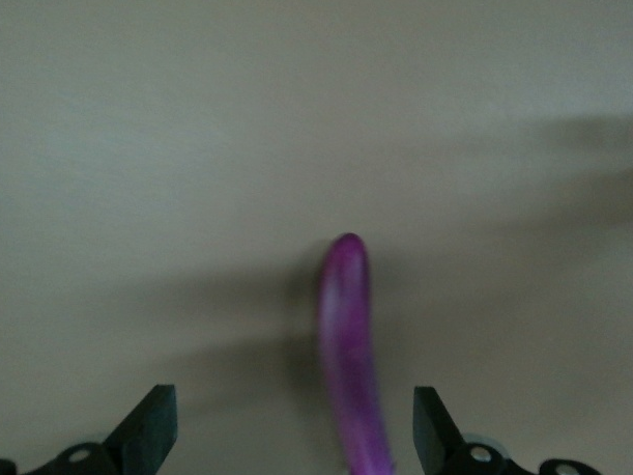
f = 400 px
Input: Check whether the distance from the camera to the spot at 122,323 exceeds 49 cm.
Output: nope
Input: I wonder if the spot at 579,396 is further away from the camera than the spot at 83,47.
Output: yep
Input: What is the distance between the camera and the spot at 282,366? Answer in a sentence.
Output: The spot at 282,366 sits 30.9 cm from the camera.
